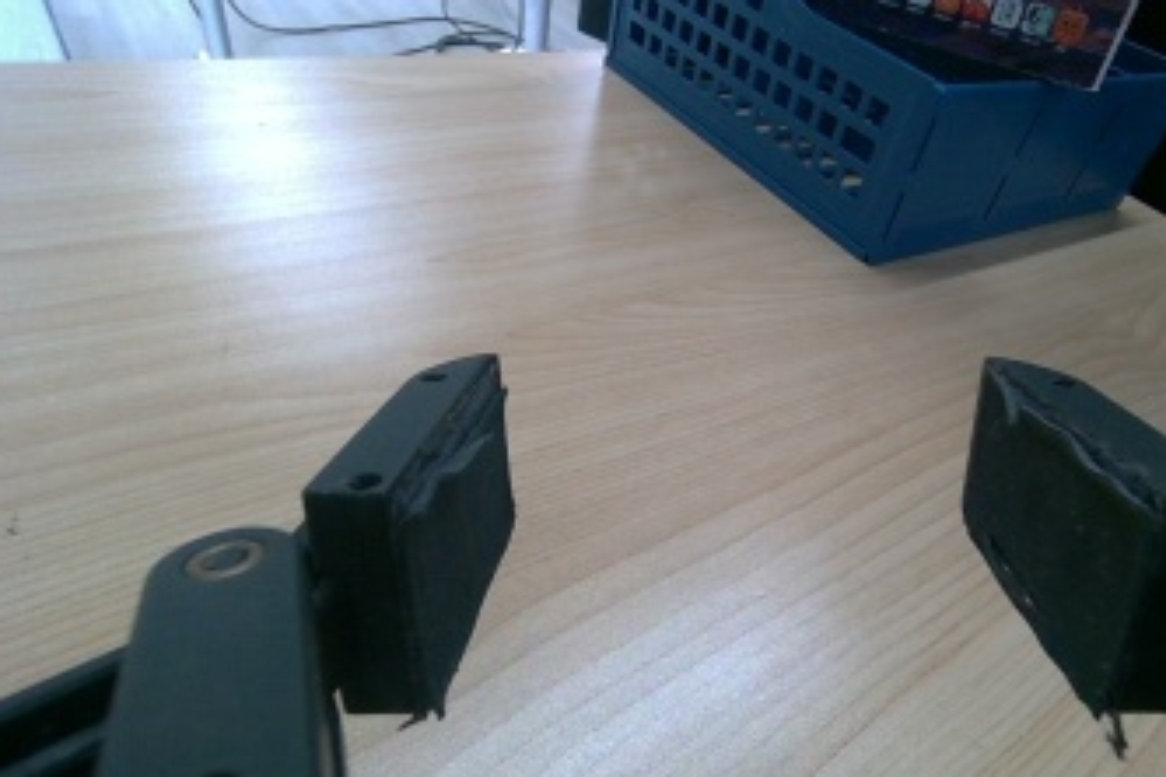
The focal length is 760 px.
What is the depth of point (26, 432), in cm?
21.0
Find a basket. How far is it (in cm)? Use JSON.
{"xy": [898, 159], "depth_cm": 34.6}
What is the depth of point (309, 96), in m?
0.386
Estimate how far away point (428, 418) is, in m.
0.084
